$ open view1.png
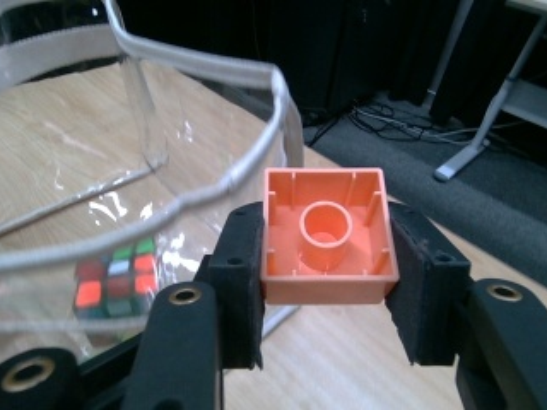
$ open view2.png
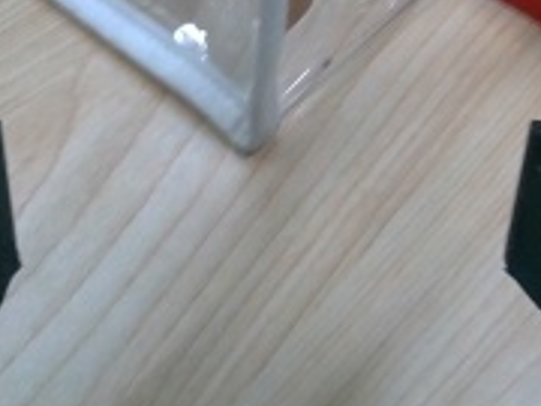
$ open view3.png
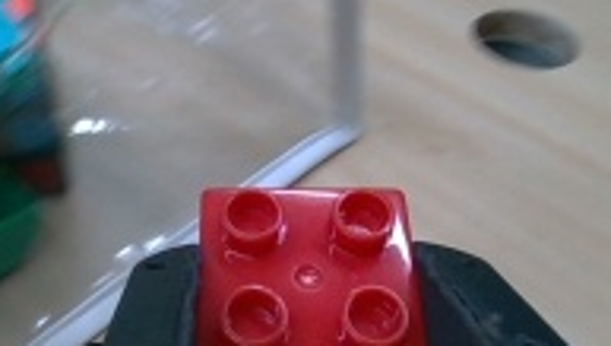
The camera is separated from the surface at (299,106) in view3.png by 29.2 centimeters.
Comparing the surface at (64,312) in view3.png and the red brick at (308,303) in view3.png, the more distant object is the surface at (64,312) in view3.png.
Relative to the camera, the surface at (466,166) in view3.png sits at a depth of 27.4 centimeters.
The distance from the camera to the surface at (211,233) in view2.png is 14.7 centimeters.
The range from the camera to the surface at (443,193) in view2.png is 15.6 centimeters.
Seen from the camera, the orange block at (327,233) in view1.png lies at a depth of 9.7 centimeters.
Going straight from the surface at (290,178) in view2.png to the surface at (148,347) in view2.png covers 5.0 centimeters.
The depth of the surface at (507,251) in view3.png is 24.4 centimeters.
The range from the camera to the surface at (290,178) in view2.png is 15.5 centimeters.
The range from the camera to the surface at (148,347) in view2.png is 13.5 centimeters.
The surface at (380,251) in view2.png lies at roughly 14.8 centimeters from the camera.
